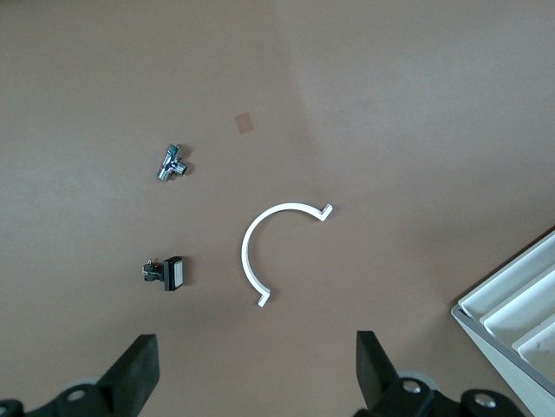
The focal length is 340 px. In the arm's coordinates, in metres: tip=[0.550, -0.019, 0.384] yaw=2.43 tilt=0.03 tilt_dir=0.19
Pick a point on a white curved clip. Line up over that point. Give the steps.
White curved clip: at (323, 215)
Where the gripper would land: (279, 223)
Offset right in the image ≈ 0.071 m
Offset up in the image ≈ 0.015 m
Image right, in the arm's axes = (cos(yaw), sin(yaw)) = (cos(2.43), sin(2.43)) = (-0.757, 0.653)
Image up, in the arm's axes = (-sin(yaw), cos(yaw)) = (-0.653, -0.757)
Move = offset right * image right + offset up * image up = 0.071 * (-0.757, 0.653) + 0.015 * (-0.653, -0.757) = (-0.064, 0.035) m
New position = tip + move = (0.550, -0.019) + (-0.064, 0.035) = (0.486, 0.016) m
Distance to move = sqrt((-0.064)^2 + 0.035^2) = 0.073 m
Lined up already (within 0.02 m)? 0.073 >= 0.02, so no
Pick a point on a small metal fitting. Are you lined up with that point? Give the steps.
Small metal fitting: at (172, 165)
Where the gripper would land: (279, 223)
Offset right in the image ≈ -0.167 m
Offset up in the image ≈ 0.097 m
Image right, in the arm's axes = (cos(yaw), sin(yaw)) = (cos(2.43), sin(2.43)) = (-0.757, 0.653)
Image up, in the arm's axes = (-sin(yaw), cos(yaw)) = (-0.653, -0.757)
Move = offset right * image right + offset up * image up = -0.167 * (-0.757, 0.653) + 0.097 * (-0.653, -0.757) = (0.063, -0.182) m
New position = tip + move = (0.550, -0.019) + (0.063, -0.182) = (0.613, -0.201) m
Distance to move = sqrt(0.063^2 + (-0.182)^2) = 0.193 m
Lined up (within 0.02 m)? 0.193 >= 0.02, so no
